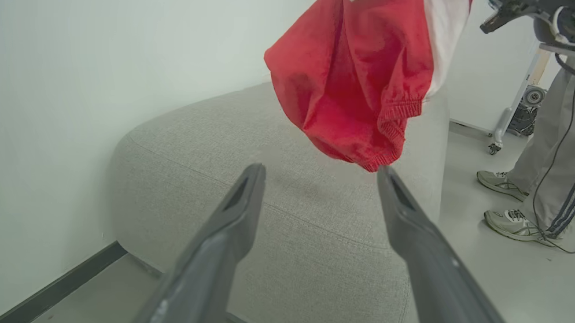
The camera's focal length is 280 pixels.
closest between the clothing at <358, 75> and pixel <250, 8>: The clothing at <358, 75>.
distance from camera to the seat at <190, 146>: 46.3 centimeters.
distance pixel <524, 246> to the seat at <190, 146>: 104.3 centimeters.
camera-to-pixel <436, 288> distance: 7.1 centimeters.
